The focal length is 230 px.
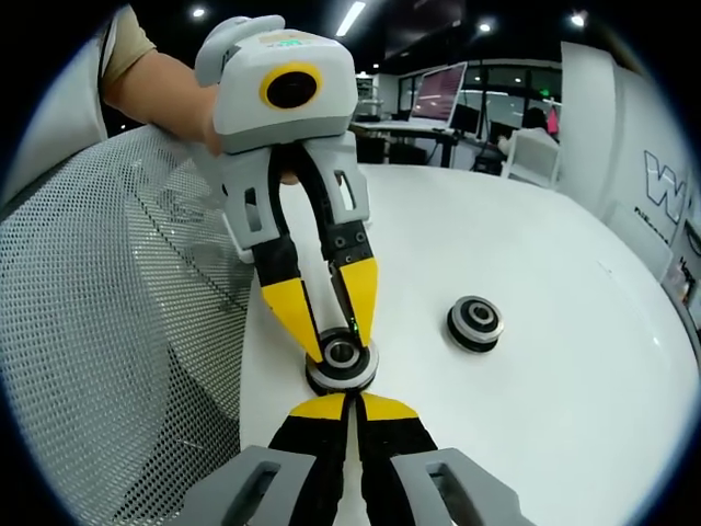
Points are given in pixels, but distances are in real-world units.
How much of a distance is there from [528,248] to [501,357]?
0.693 ft

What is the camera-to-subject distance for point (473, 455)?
0.09 m

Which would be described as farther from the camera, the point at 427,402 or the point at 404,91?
the point at 404,91

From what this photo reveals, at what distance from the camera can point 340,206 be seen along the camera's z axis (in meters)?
0.12

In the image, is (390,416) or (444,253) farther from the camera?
(444,253)

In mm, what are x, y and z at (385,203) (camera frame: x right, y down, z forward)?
(47, -112, 332)

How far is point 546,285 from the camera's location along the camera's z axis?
7.91 inches

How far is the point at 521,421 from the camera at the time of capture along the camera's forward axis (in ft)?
0.33

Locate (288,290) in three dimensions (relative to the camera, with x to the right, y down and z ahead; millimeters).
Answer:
(-32, 6, 112)

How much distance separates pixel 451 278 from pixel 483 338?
0.269ft

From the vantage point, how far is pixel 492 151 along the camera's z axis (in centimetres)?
146.6

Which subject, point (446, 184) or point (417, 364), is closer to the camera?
point (417, 364)

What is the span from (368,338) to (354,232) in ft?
0.19

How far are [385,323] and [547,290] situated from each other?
0.20 m

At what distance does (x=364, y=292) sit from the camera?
12.3 cm

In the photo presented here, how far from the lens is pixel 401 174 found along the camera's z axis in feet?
1.52

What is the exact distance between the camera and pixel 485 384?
0.12 meters
